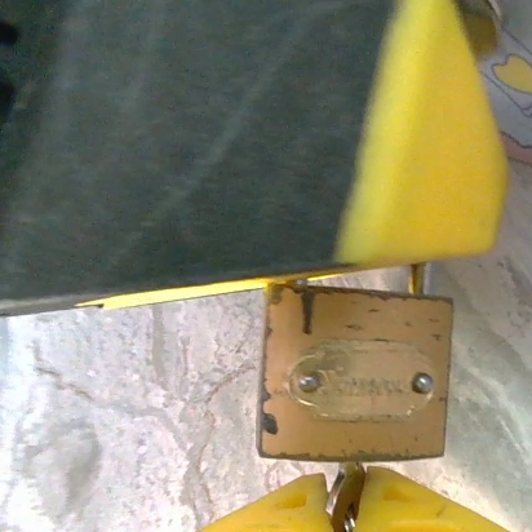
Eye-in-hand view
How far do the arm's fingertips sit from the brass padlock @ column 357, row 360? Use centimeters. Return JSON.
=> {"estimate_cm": 3.2}
